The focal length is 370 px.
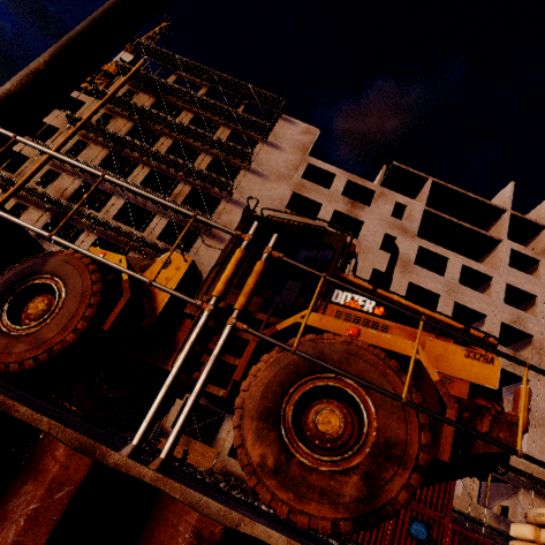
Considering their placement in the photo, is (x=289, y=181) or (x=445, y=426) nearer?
(x=445, y=426)

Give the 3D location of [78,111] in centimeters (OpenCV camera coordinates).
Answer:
(-1793, -1477, 3436)

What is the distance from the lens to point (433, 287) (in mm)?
31325

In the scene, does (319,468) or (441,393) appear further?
(441,393)

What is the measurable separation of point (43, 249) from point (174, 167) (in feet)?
83.8

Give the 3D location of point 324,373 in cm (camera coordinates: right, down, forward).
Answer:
(53, 107, 381)

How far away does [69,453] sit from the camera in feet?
3.91

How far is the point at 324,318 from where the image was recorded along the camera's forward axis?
14.4 ft

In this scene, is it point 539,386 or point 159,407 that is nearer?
point 159,407

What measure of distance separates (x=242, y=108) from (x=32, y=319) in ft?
123

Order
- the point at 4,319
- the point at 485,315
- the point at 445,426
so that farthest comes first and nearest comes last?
1. the point at 485,315
2. the point at 4,319
3. the point at 445,426

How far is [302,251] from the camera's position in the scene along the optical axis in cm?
684

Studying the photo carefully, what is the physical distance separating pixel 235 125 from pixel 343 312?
34.7 metres

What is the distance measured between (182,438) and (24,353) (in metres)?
20.6

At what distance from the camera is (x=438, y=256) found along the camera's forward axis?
1344 inches

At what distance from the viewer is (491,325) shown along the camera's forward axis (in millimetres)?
30447

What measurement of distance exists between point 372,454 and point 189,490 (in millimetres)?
2374

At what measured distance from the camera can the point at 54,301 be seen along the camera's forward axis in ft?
16.1

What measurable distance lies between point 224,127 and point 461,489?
1386 inches

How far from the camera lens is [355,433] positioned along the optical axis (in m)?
3.59

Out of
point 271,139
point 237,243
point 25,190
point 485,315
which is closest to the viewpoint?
point 237,243

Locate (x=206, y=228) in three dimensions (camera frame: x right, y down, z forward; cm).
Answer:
(-546, -351, 3041)

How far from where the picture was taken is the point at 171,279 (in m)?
5.70
